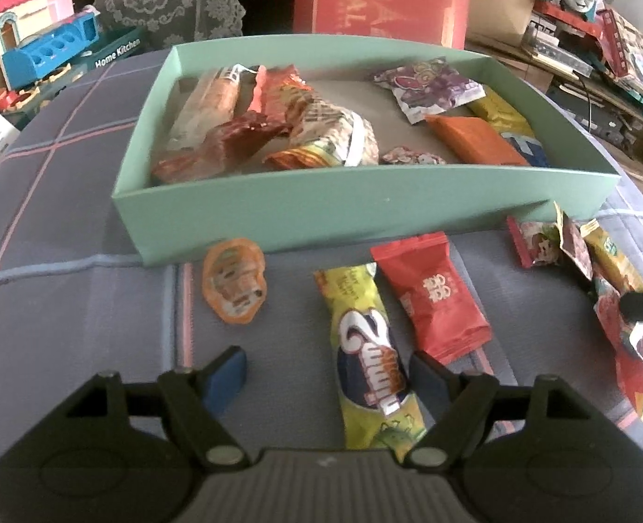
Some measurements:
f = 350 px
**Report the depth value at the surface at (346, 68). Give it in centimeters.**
It's about 34cm away.

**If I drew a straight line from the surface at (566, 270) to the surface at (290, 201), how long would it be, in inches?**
Roughly 8in.

